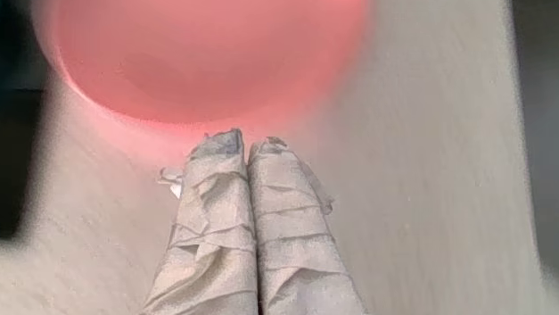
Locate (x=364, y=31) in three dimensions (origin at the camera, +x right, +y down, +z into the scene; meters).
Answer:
(0.051, -0.080, 0.382)

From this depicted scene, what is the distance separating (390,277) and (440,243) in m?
0.035

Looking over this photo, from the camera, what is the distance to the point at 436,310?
1.066 feet

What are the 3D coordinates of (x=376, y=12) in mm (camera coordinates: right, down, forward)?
(59, -93, 386)

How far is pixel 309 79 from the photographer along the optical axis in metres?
0.353

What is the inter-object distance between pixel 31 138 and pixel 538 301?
0.310 meters

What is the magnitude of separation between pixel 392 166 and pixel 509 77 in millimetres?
94

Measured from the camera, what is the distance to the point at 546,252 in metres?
0.339

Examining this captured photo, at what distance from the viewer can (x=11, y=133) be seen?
0.352 m

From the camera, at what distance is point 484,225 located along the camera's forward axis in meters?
0.343

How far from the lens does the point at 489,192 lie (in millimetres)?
351

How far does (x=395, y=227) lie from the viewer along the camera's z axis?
1.119 feet

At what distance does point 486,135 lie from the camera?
0.364m

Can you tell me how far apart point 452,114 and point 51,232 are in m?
0.252

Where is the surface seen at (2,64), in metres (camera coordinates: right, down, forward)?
(-0.190, -0.064, 0.370)

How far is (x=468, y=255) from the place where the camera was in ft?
1.104

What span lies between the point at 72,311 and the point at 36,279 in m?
0.030

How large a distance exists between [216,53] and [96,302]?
172 millimetres
